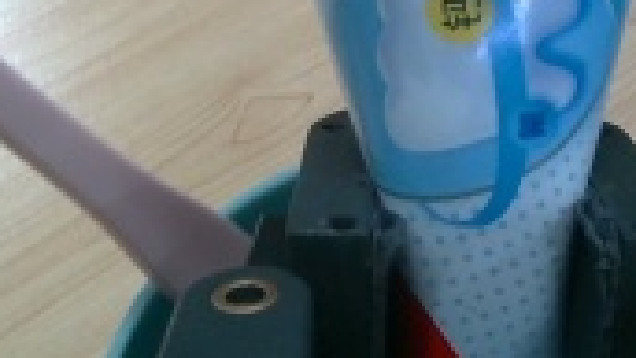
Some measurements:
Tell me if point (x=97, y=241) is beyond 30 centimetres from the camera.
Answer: no
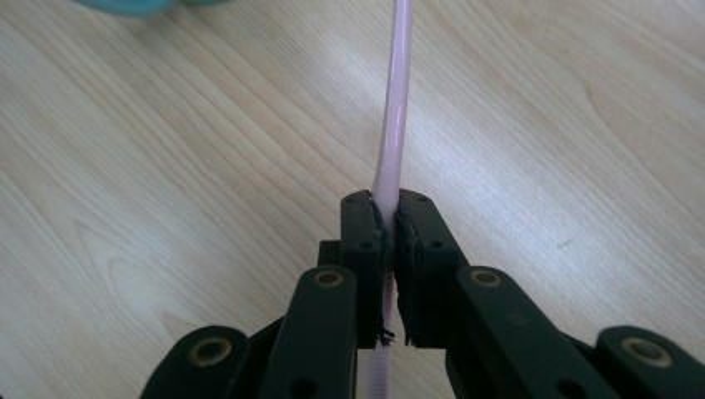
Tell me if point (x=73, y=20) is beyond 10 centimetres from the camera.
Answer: yes
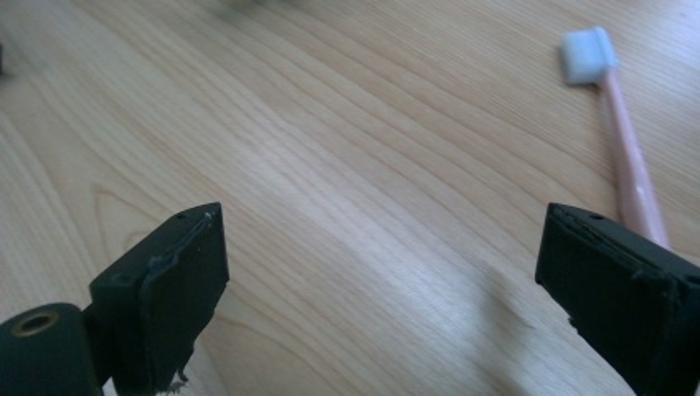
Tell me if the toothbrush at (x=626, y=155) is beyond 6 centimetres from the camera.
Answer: yes
